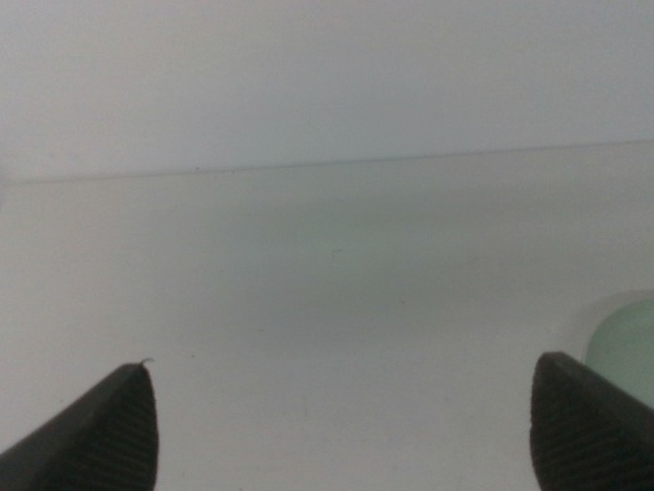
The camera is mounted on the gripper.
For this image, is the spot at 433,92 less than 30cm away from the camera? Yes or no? no
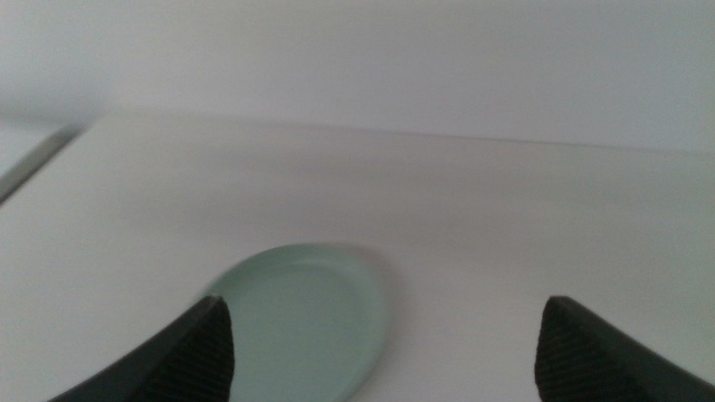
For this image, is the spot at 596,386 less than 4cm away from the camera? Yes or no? no
